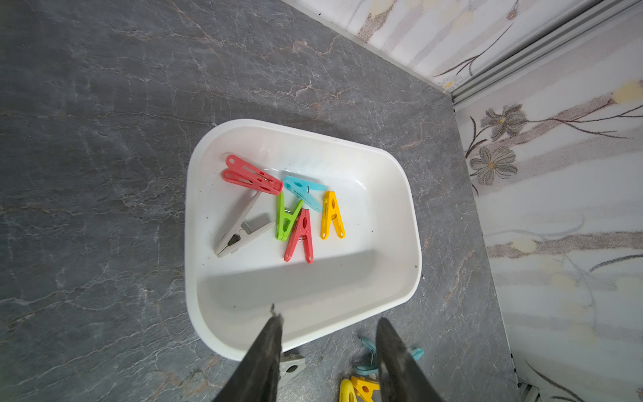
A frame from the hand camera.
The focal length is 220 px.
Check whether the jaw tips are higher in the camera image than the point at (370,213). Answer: No.
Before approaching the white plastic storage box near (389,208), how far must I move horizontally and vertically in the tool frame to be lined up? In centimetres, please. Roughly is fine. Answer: Move the gripper 8 centimetres to the right and 5 centimetres down.
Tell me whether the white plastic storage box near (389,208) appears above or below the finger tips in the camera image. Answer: The white plastic storage box near (389,208) appears above the finger tips in the camera image.
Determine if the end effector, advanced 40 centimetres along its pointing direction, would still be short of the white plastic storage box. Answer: no
